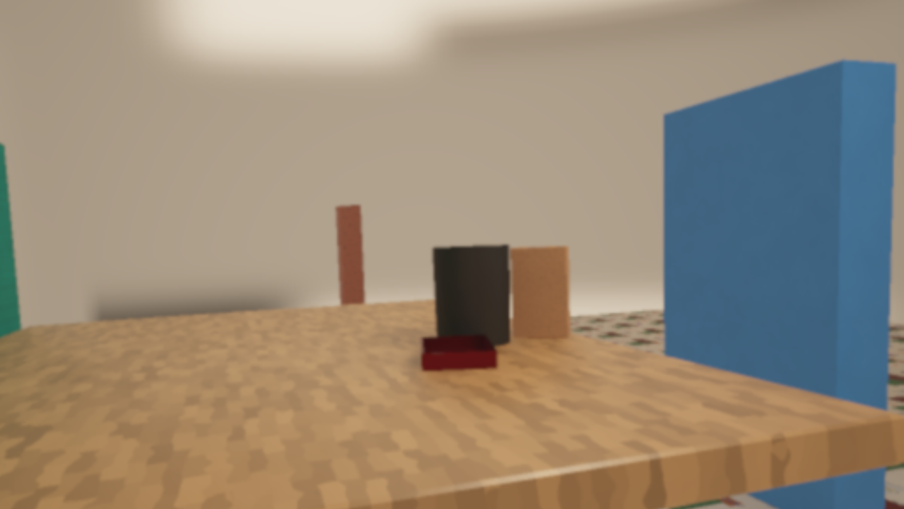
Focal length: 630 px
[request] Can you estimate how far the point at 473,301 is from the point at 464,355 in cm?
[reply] 10.9cm
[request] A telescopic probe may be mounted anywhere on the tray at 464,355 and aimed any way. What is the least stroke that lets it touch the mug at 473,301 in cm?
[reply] 0.9cm
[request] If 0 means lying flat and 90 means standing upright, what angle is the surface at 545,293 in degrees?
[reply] 90 deg
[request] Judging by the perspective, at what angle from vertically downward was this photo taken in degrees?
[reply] 89 deg
